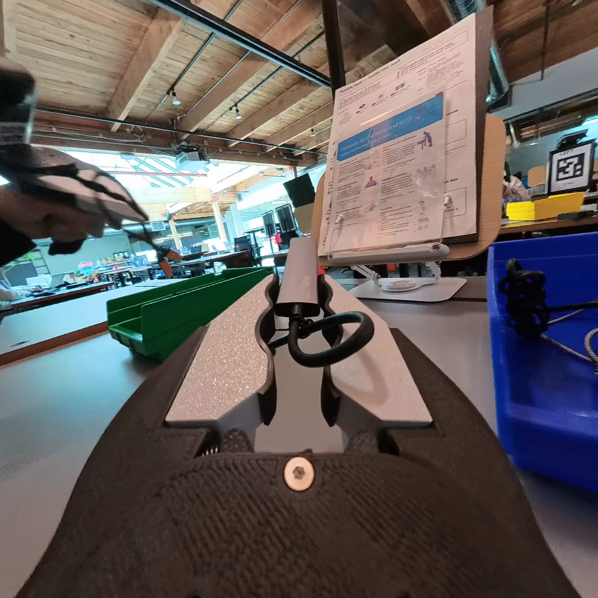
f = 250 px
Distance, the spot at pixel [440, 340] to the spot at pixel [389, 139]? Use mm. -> Somewhere around 402 millimeters.
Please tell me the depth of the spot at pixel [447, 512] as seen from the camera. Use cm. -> I'd say 4.5 centimeters.
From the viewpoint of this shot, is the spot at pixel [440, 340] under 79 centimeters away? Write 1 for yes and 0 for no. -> 1
